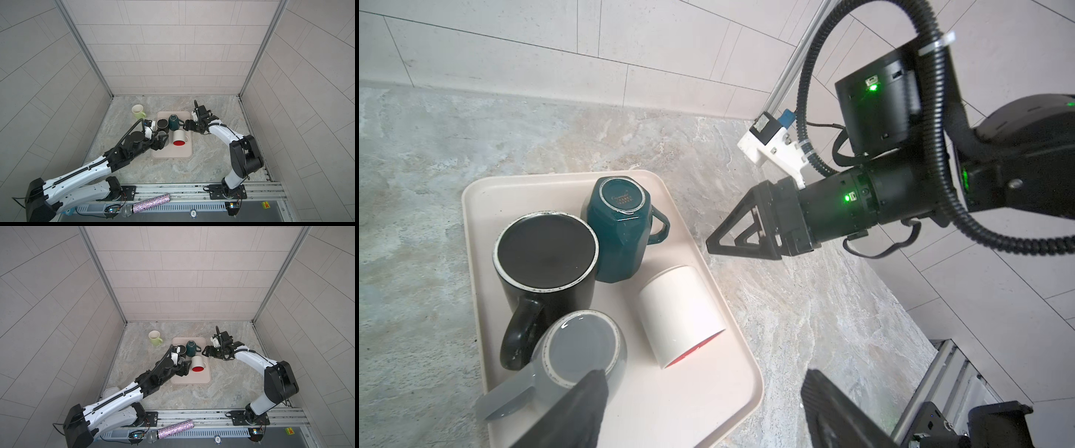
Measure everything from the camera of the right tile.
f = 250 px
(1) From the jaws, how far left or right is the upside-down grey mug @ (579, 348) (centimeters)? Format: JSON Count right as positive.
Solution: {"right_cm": -8.9}
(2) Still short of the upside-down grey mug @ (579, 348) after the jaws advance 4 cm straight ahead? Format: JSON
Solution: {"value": true}
